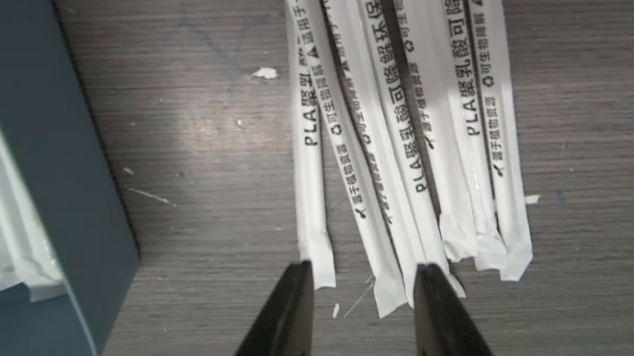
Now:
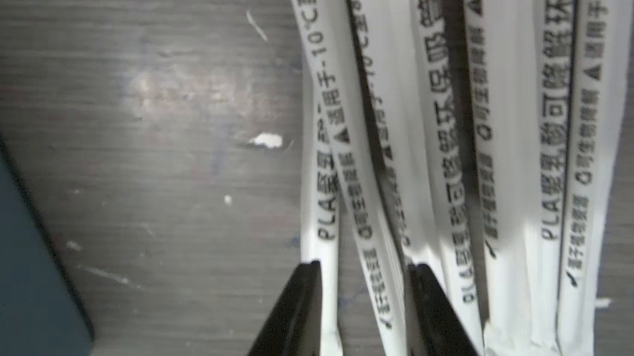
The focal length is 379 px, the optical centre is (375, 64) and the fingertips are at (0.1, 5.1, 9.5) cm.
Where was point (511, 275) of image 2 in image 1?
[451, 166]
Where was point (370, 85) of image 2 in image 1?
[329, 16]
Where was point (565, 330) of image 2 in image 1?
[504, 222]
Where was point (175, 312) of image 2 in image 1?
[202, 228]
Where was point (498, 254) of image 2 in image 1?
[436, 147]
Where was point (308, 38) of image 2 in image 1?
out of view
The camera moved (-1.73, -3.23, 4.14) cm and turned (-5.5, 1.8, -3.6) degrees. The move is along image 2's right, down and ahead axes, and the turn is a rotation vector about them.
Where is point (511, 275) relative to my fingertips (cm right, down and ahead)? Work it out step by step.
Same point in image 1: (451, 166)
Lens distortion: small
Without the rotation = (451, 166) rotated by (5.5, -1.8, 3.6) degrees = (432, 131)
Shift in y = 131 - 275 = -144 px
Pixels from centre = 131 - 64 = 67 px
Depth = (focal length * move down - pixels from centre * move ahead) / shift = (379 * (-3.23) - 67 * 4.14) / (-144) = (-1224.17 - 277.38) / (-144) = -1501.55 / (-144) = 10.4 cm
Right of the camera ~ 3.8 cm
Down from the camera ~ 5.4 cm
Offset = (right, down, depth) - fingertips = (3.8, 5.4, 10.4) - (0.1, 5.1, 9.5) = (3.7, 0.3, 0.9) cm
Between the fingers? maybe
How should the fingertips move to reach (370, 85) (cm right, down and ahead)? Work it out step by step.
Same point in image 1: (329, 16)
Lens distortion: small
Without the rotation = (329, 16) rotated by (5.5, -1.8, 3.6) degrees = (320, -25)
Shift in y = -25 - 85 = -110 px
Pixels from centre = -25 - 64 = -89 px
Depth = (focal length * move down - pixels from centre * move ahead) / shift = (379 * (-3.23) - (-89) * 4.14) / (-110) = (-1224.17 - (-368.46)) / (-110) = -855.71 / (-110) = 7.8 cm
Right of the camera = (x - centre x) * depth / focal length = (370 - 375) * 7.8 / 379 = -0.1 cm
Down from the camera = (y - centre y) * depth / focal length = (85 - 64) * 7.8 / 379 = 0.4 cm
Offset = (right, down, depth) - fingertips = (-0.1, 0.4, 7.8) - (0.1, 5.1, 9.5) = (-0.2, -4.7, -1.7) cm
Between the fingers? no
